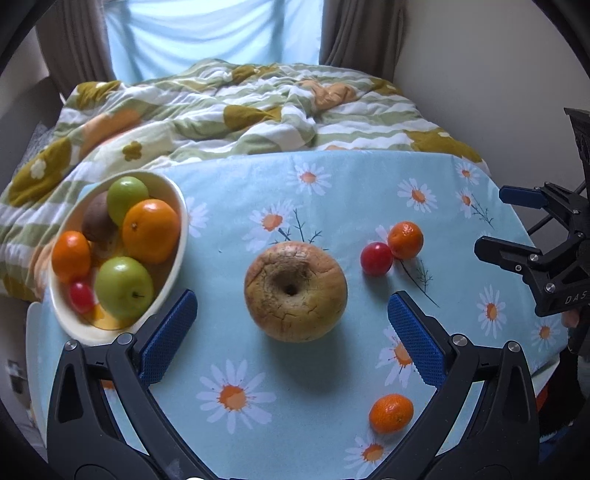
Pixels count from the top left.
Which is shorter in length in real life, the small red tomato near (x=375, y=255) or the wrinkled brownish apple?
The small red tomato
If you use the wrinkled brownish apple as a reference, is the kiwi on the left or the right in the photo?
Left
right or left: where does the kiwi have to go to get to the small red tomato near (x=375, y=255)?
Right
